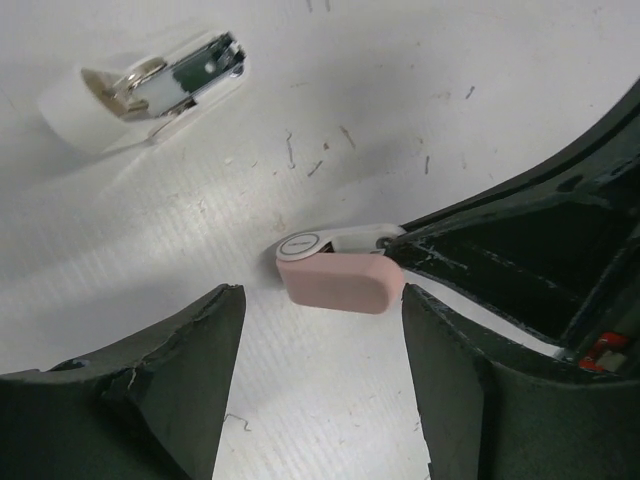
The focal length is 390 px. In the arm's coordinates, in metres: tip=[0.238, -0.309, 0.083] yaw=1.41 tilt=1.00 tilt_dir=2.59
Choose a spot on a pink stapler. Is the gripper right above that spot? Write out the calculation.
Pink stapler: at (332, 269)
Where the gripper would land: (258, 280)
Error right in the picture ≈ 0.015 m
Error up in the picture ≈ 0.007 m
Picture right, in the arm's axes = (cos(yaw), sin(yaw)) = (cos(1.41), sin(1.41)) = (0.160, 0.987)
Picture up, in the arm's axes = (-sin(yaw), cos(yaw)) = (-0.987, 0.160)
Move = error right × picture right + error up × picture up = 0.015 × (0.160, 0.987) + 0.007 × (-0.987, 0.160) = (-0.005, 0.016) m
New position = tip + move = (0.238, -0.309) + (-0.005, 0.016) = (0.233, -0.293) m
Distance to move = √((-0.005)² + 0.016²) = 0.017 m
Lined up (within 0.02 m)? 0.017 < 0.02, so yes
